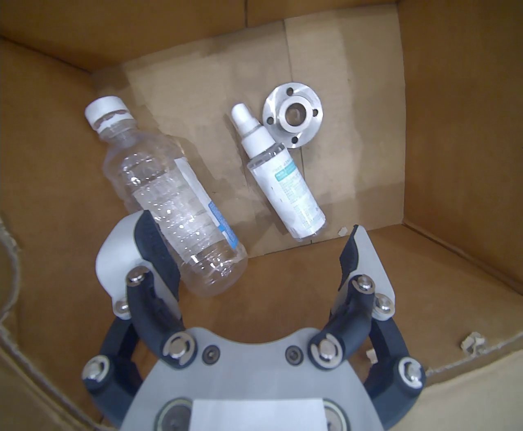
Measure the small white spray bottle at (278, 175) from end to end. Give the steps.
Actual size ≈ 13.6 cm
Edge pixels: (234, 106), (315, 234)
Size in pixels = sqrt((315 - 234)^2 + (234 - 106)^2) = 151 px
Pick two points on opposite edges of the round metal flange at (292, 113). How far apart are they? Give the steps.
Actual size ≈ 5.5 cm
Edge pixels: (275, 88), (310, 139)
Size in pixels = sqrt((310 - 275)^2 + (139 - 88)^2) = 62 px
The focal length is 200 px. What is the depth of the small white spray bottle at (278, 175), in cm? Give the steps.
Distance from the camera = focal length * actual size / size in pixels = 200 * 13.6 / 151 = 18.0 cm
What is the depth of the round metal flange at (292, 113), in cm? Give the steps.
Distance from the camera = focal length * actual size / size in pixels = 200 * 5.5 / 62 = 17.7 cm
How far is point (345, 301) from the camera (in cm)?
7.7
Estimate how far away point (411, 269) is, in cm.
15.9
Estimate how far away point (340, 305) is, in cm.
7.9
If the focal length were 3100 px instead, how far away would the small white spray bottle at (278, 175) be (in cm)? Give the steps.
Distance from the camera = focal length * actual size / size in pixels = 3100 * 13.6 / 151 = 279.2 cm
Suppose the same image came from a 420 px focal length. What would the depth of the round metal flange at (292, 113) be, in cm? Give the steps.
Distance from the camera = focal length * actual size / size in pixels = 420 * 5.5 / 62 = 37.3 cm
